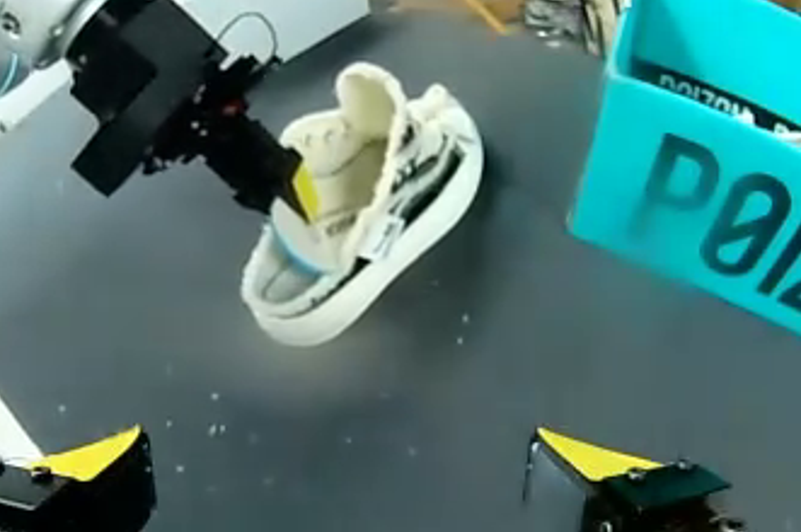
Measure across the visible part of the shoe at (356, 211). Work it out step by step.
True span ≈ 13.4 cm
Edge pixels: (280, 135), (410, 265)
Apparent span = √((410 - 280)² + (265 - 135)²) = 184 px
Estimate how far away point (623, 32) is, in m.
0.306
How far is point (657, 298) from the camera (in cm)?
34.2
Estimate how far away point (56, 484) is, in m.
0.072
